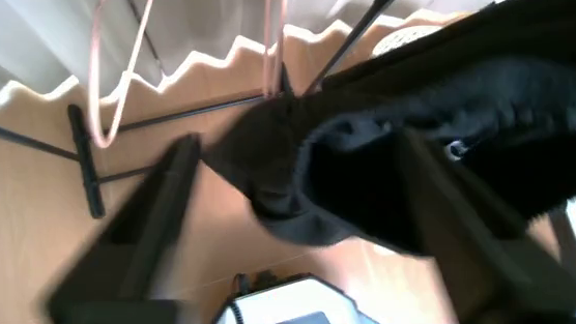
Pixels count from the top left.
Need the camera-distance difference: pixel (x=142, y=64) minus pixel (x=125, y=26).
(A) 0.11 meters
(B) 0.21 meters
=> B
Depth reading at pixel (x=223, y=87)?
(A) 1.28 meters
(B) 2.07 meters
=> A
Please give distance of pixel (x=210, y=63) from pixel (x=125, y=26).
(A) 0.13 meters
(B) 0.20 meters
(C) 0.43 meters
(D) 0.29 meters
=> C
If you stretched a string from pixel (x=74, y=162) straight to pixel (x=382, y=261), how long would it be?
(A) 1.16 meters
(B) 0.63 meters
=> A
